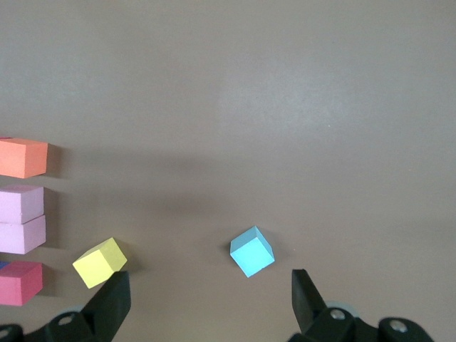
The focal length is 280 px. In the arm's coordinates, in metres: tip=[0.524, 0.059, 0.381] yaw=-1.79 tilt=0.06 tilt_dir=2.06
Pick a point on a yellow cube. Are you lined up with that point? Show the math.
Yellow cube: at (105, 259)
Spot straight below the gripper: (231, 171)
Error right in the picture ≈ -0.239 m
Error up in the picture ≈ -0.159 m
Picture right, in the arm's axes = (cos(yaw), sin(yaw)) = (cos(-1.79), sin(-1.79)) = (-0.217, -0.976)
Picture up, in the arm's axes = (-sin(yaw), cos(yaw)) = (0.976, -0.217)
Move = error right × picture right + error up × picture up = -0.239 × (-0.217, -0.976) + (-0.159) × (0.976, -0.217) = (-0.103, 0.268) m
New position = tip + move = (0.524, 0.059) + (-0.103, 0.268) = (0.421, 0.327) m
Distance to move = √((-0.103)² + 0.268²) = 0.287 m
Lined up (within 0.02 m)? 0.287 ≥ 0.02, so no
